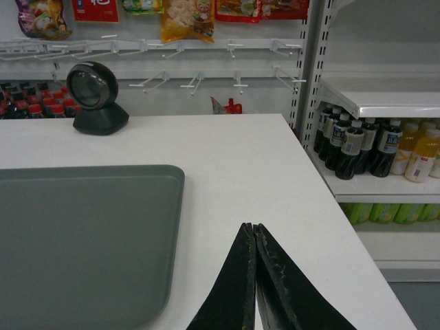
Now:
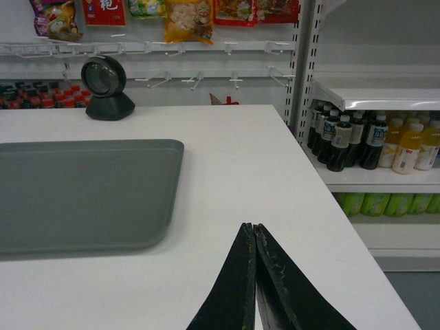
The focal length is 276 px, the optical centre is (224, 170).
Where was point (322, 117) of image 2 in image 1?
[331, 120]
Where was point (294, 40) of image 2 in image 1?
[302, 37]
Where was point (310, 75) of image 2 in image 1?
[318, 75]
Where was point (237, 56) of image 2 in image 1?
[240, 55]
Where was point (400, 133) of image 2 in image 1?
[415, 139]
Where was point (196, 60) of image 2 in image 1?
[196, 60]
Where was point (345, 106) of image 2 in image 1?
[359, 114]
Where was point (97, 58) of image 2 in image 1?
[84, 65]
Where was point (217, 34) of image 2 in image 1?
[219, 30]
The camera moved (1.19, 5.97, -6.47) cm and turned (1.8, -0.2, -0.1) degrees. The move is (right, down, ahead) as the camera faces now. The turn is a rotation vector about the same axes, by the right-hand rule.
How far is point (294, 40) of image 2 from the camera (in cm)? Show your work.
Match in image 1: (302, 37)
Lens distortion: small
With the camera's turn undone = (302, 37) rotated by (-1.8, 0.2, 0.1) degrees = (302, 48)
Disparity in x = 302 - 294 = 8 px, too small to triangulate
Estimated depth ≈ 104.6 cm
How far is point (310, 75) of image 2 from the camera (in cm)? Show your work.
Match in image 1: (318, 75)
Lens distortion: small
With the camera's turn undone = (318, 75) rotated by (-1.8, 0.2, 0.1) degrees = (318, 85)
Disparity in y = 85 - 75 = 10 px
Pixels from centre = 85 - 170 = -85 px
Depth = (focal length · move down - pixels from centre · move ahead) / disparity = (276 · 5.97 - (-85) · (-6.47)) / 10 = (1647.72 - 549.95) / 10 = 1097.77 / 10 = 109.8 cm
